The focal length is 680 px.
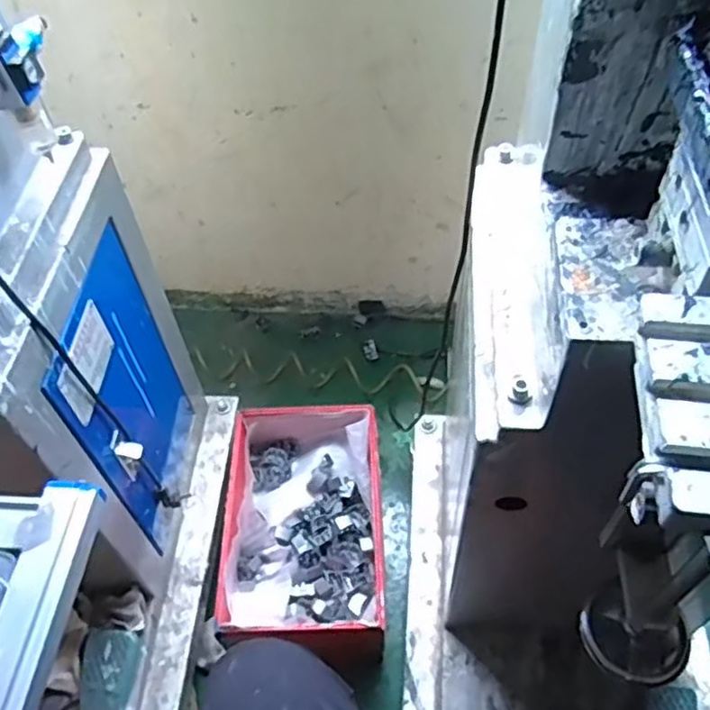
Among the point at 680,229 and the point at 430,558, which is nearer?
the point at 680,229

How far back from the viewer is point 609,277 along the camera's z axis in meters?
0.463

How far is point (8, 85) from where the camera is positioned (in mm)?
603

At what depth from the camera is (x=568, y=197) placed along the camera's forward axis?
55.6 centimetres

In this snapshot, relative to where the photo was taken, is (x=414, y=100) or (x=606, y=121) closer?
(x=606, y=121)

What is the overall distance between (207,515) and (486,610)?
1.526 feet

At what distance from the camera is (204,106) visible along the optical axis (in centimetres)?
111.1

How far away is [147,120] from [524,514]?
0.877 metres

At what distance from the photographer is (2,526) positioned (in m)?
0.484

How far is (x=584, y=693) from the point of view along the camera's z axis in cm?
92.0

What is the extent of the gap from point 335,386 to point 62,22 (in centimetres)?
78.3

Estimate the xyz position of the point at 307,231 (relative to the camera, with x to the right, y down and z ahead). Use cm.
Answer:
(-9.2, -24.1, 132.1)

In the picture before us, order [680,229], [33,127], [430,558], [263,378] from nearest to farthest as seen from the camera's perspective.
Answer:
[680,229], [33,127], [430,558], [263,378]

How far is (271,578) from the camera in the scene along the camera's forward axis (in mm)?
1059

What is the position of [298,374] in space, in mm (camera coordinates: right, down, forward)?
(-116, 40, 1398)

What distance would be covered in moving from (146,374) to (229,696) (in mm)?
498

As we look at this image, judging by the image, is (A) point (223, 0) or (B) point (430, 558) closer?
(A) point (223, 0)

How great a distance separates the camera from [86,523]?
0.489m

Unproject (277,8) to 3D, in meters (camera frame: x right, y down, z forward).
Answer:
(-0.110, -0.494, 0.969)

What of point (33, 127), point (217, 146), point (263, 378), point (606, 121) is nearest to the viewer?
point (606, 121)

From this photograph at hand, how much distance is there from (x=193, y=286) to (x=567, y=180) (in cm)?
106.4

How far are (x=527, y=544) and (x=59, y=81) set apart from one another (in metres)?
1.018

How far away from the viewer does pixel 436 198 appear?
1209 mm
